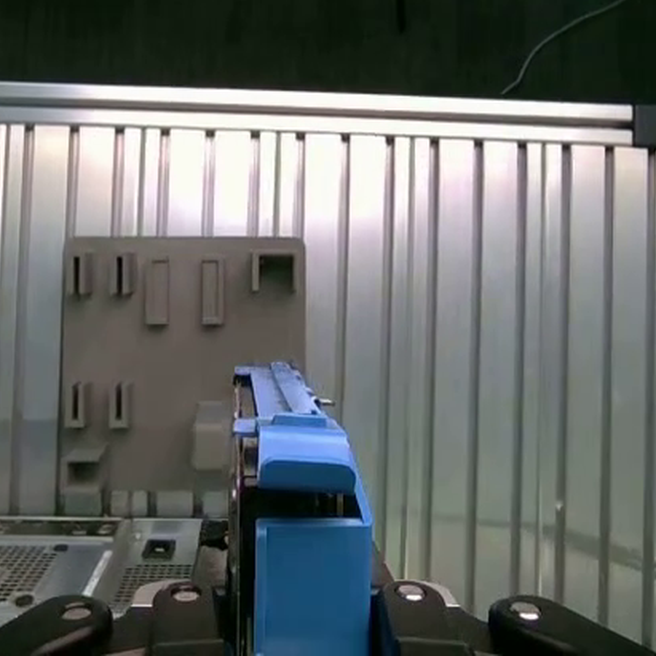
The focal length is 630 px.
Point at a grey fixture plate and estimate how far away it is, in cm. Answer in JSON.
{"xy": [185, 353], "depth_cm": 53.8}
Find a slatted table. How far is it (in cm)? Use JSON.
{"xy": [503, 339], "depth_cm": 55.3}
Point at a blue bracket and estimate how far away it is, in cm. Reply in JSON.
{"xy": [304, 530], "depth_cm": 10.8}
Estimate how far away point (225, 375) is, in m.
0.537
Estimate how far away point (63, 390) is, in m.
0.547
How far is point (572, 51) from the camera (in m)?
1.372
